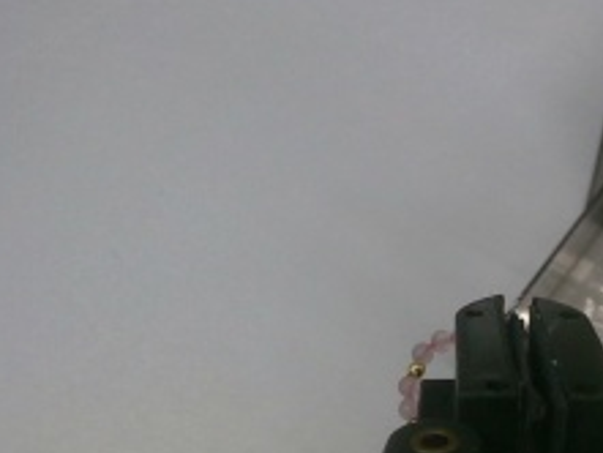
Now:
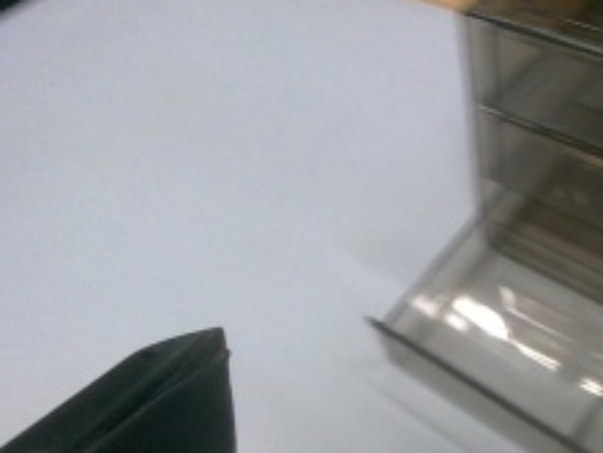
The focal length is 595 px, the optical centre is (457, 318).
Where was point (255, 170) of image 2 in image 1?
[303, 120]
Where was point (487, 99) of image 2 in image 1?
out of view
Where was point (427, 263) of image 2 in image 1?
[520, 238]
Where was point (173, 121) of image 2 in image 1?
[199, 58]
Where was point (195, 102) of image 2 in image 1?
[223, 36]
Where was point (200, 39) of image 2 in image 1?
out of view
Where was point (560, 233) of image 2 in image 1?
out of view
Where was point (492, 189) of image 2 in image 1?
out of view
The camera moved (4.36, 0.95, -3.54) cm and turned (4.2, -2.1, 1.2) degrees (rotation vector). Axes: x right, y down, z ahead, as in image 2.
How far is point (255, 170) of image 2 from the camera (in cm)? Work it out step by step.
Same point in image 1: (303, 120)
Lens distortion: small
Without the rotation = (303, 120) rotated by (-4.2, 2.1, -1.2) degrees = (325, 172)
Shift in x = 325 - 255 = 70 px
Pixels from centre = 325 - 457 = -132 px
Depth = (focal length · move right - pixels from centre · move ahead) / shift = (595 · 4.36 - (-132) · (-3.54)) / 70 = (2594.2 - 467.28) / 70 = 2126.92 / 70 = 30.4 cm
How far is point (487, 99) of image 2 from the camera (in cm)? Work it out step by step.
Same point in image 1: out of view, so can't triangulate
Depth ≈ 19.4 cm
